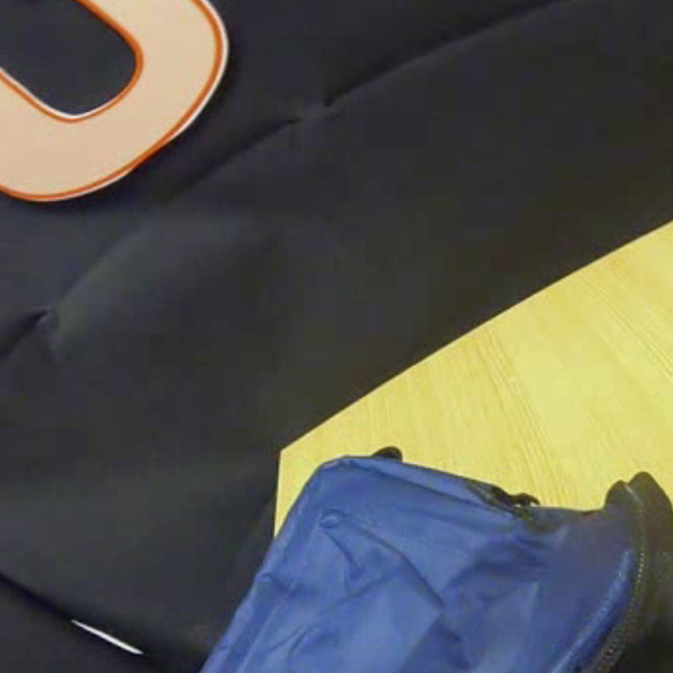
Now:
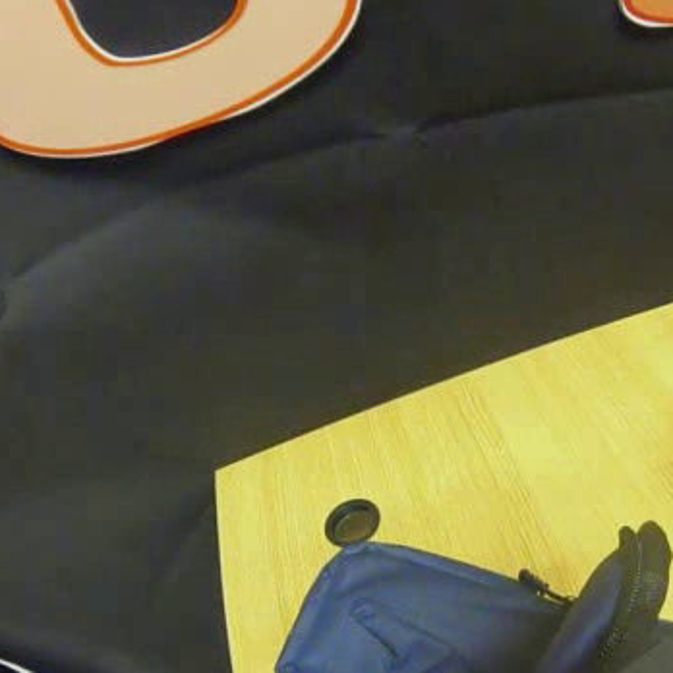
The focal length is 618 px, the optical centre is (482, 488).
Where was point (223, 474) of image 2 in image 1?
[286, 452]
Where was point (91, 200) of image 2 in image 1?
[103, 226]
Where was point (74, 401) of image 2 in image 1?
[130, 391]
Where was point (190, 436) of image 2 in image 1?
[242, 412]
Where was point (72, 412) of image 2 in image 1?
[131, 402]
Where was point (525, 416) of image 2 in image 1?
[535, 346]
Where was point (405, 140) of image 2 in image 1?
[321, 117]
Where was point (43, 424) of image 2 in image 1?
[108, 414]
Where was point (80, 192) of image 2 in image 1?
[93, 223]
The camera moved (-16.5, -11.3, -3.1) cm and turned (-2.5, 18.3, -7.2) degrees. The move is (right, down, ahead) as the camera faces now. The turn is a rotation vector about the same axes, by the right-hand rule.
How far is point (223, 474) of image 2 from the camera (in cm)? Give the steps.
In image 1: (286, 452)
Lens distortion: too large to triangulate
Depth by eye ≈ 68.2 cm
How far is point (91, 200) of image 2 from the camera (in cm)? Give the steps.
In image 1: (103, 226)
Lens distortion: too large to triangulate
Depth by eye ≈ 34.6 cm
